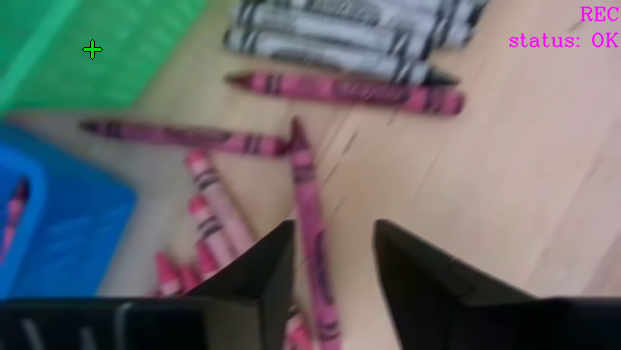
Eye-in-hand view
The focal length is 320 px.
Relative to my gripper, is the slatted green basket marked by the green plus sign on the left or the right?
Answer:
Going by the photo, left.
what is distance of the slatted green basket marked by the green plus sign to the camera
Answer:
It's 3.7 in away.
